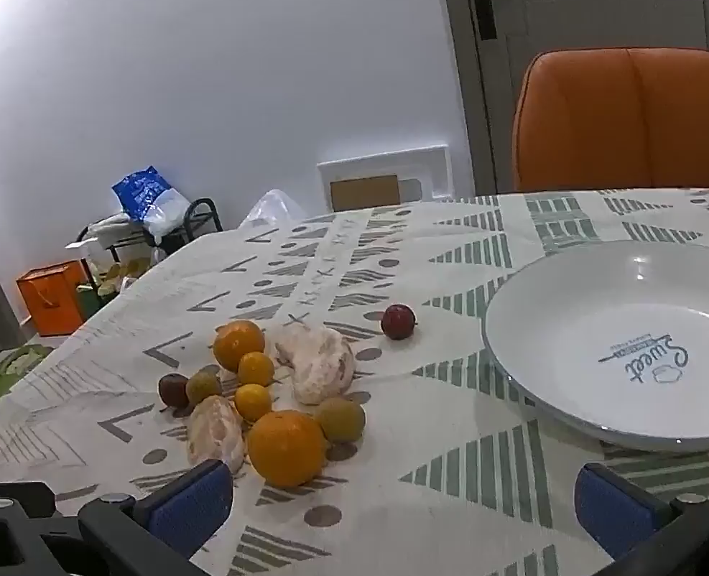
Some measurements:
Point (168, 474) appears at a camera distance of 30 cm.
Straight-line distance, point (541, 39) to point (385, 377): 159 cm.
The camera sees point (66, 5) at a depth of 185 cm.
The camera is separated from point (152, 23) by 182 cm.
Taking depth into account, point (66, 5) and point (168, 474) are 235 cm apart.
